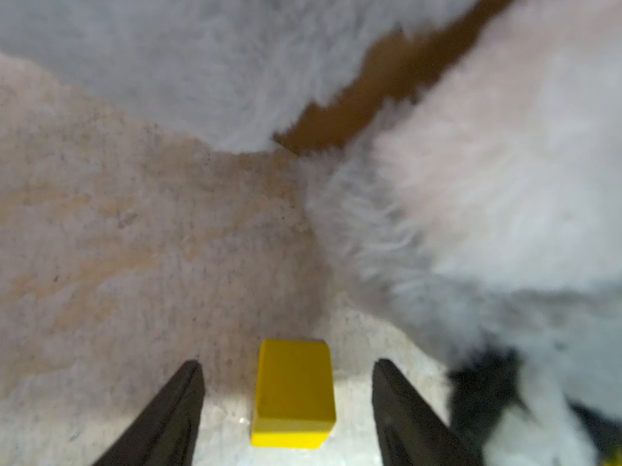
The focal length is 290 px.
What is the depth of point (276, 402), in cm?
10.2
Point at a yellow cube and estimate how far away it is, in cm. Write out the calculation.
Location: (294, 408)
Edges: (255, 392), (333, 396)
Apparent span = √((333 − 255)² + (396 − 392)²) = 78 px
True span ≈ 2.8 cm
Depth = focal length × true span / apparent span = 290 × 2.8 / 78 = 10.4 cm
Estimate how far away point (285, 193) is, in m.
0.130
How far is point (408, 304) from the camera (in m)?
0.062
